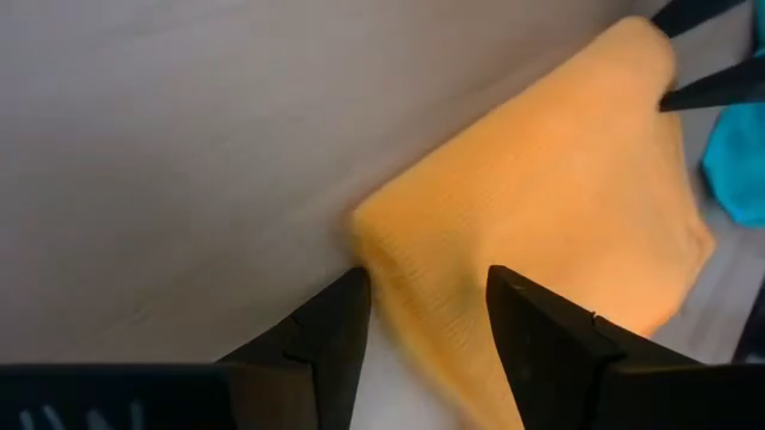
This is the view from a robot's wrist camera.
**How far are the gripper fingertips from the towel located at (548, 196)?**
64 millimetres

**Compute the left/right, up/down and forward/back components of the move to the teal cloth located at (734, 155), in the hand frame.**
right by 238 millimetres, then up by 5 millimetres, then forward by 177 millimetres

